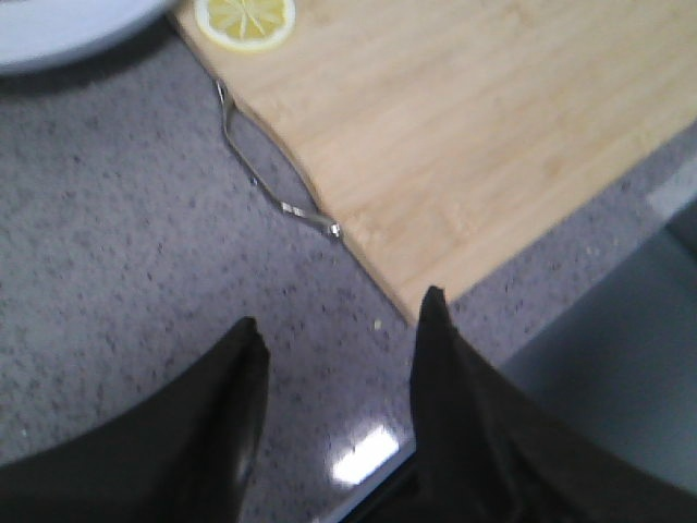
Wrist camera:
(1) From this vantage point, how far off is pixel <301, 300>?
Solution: Approximately 0.267 meters
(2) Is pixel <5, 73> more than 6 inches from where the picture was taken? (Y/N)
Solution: Y
